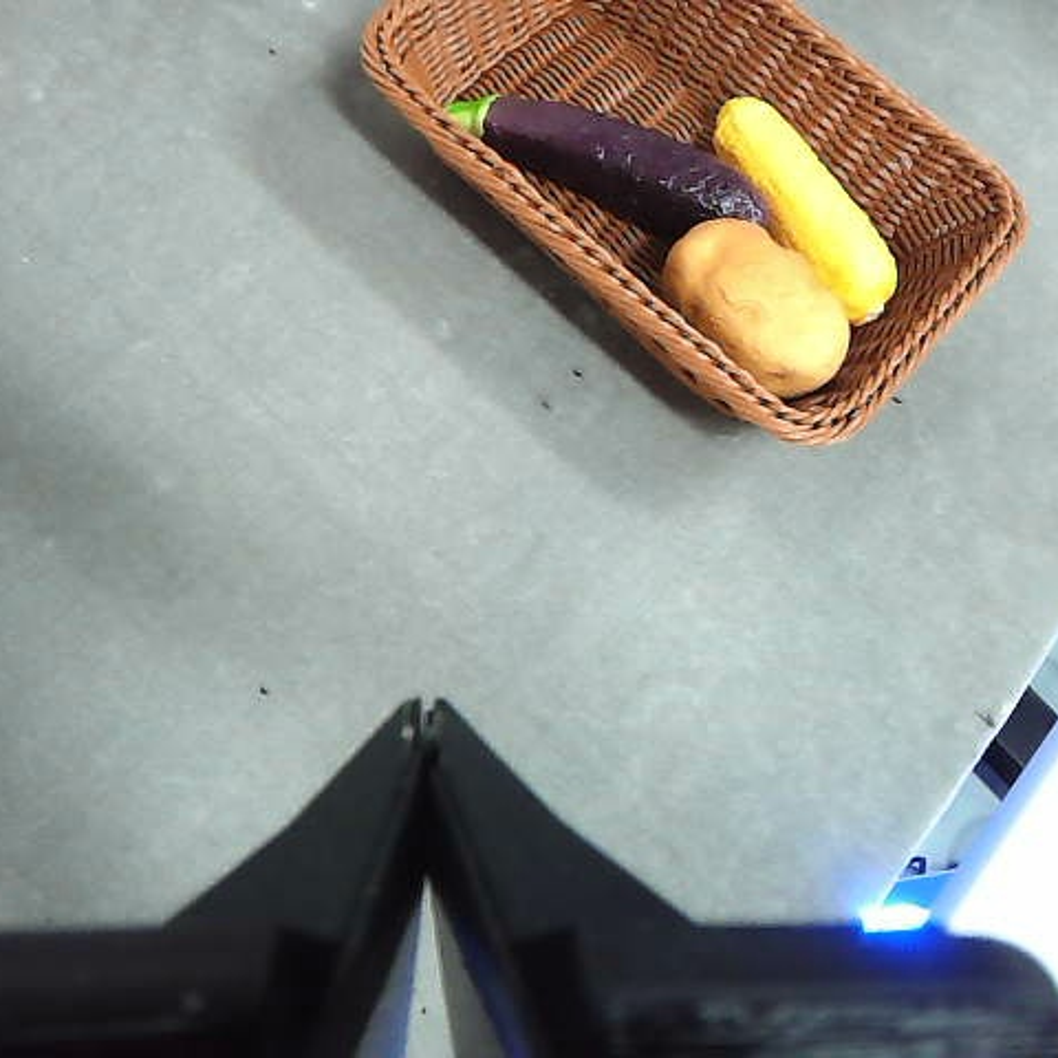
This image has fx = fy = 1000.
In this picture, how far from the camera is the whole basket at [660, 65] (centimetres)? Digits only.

55.8

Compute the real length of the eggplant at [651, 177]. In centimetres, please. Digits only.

13.7

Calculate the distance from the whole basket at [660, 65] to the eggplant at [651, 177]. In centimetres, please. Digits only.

12.1

